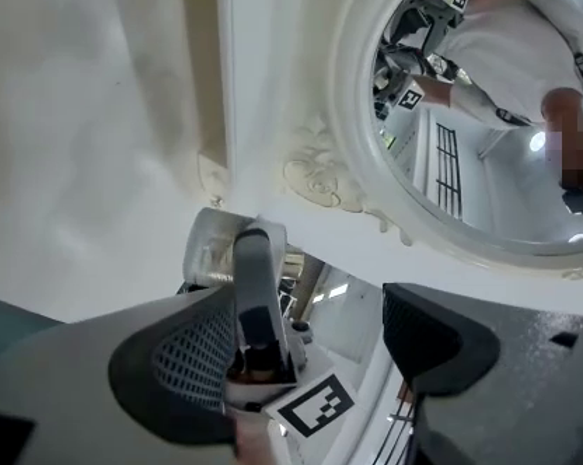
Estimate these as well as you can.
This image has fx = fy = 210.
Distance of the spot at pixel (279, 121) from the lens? 28.2 cm
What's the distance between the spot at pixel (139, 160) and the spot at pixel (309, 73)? 23.0 cm
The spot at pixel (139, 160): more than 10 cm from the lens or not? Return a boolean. True
